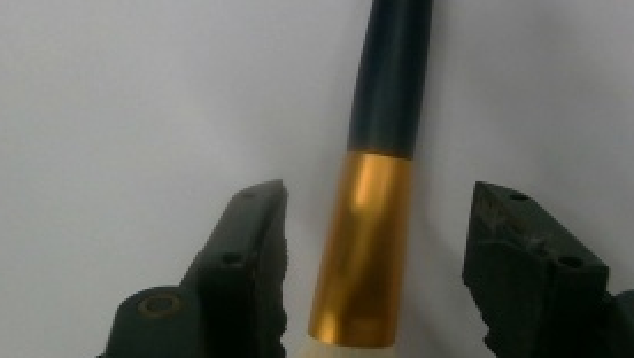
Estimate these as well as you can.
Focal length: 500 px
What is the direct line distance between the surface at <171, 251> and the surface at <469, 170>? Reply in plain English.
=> Just about 84 millimeters.
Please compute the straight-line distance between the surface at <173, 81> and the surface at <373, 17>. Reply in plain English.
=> Roughly 57 millimeters.
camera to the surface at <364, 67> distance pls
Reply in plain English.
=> 122 millimeters or so.
